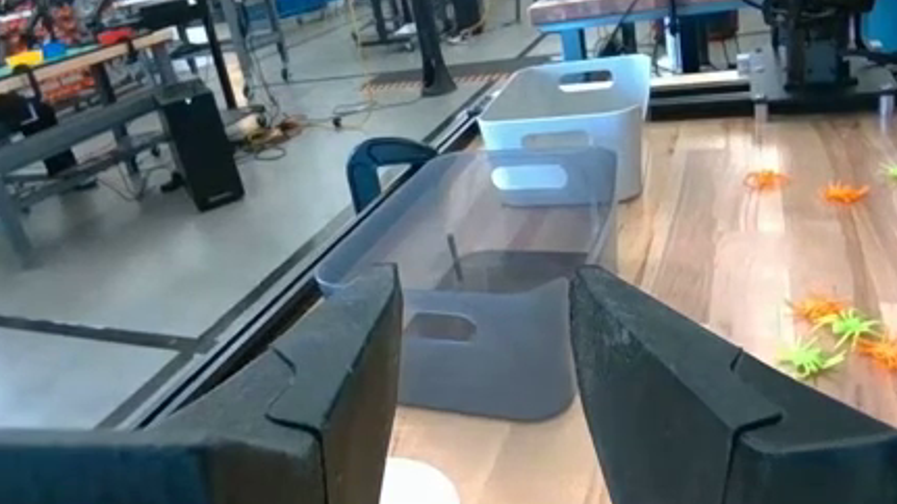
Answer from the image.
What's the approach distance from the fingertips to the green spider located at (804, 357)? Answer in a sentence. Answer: Looking down the gripper's axis, the fingertips are behind the green spider located at (804, 357) by 7.9 inches.
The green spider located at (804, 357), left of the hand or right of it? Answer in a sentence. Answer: Relative to the gripper, the green spider located at (804, 357) is on the right.
